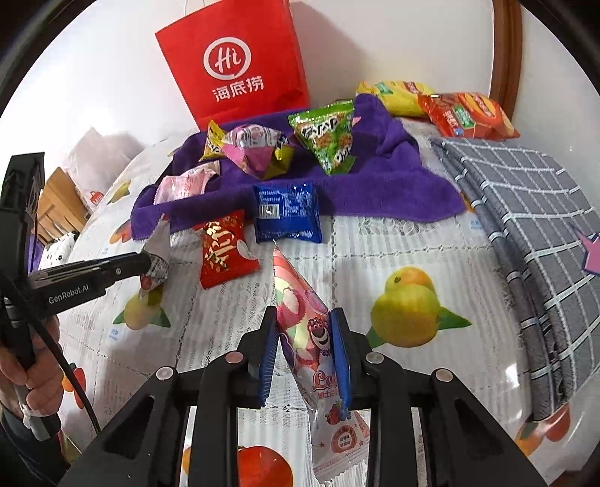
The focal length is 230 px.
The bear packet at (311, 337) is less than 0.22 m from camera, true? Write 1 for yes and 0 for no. 1
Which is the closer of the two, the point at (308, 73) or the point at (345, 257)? The point at (345, 257)
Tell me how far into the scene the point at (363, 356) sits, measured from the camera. About 0.079 m
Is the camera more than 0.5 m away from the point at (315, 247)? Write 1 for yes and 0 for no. 0
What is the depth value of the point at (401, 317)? About 0.148 m
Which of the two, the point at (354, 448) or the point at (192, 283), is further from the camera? The point at (192, 283)
